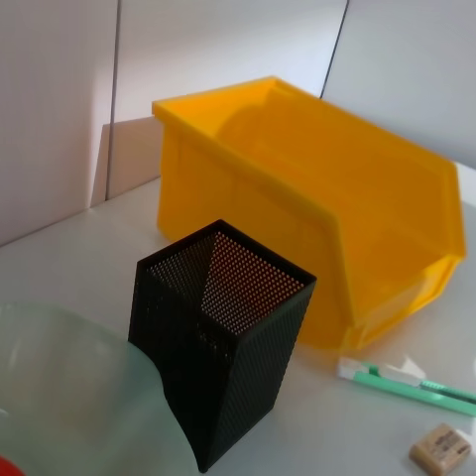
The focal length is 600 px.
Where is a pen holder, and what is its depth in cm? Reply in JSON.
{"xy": [221, 338], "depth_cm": 29.4}
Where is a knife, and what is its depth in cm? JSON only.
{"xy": [424, 390], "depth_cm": 40.9}
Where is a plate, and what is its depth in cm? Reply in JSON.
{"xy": [68, 358], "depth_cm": 35.2}
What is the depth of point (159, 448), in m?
0.306
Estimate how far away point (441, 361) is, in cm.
44.6
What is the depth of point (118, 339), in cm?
34.7
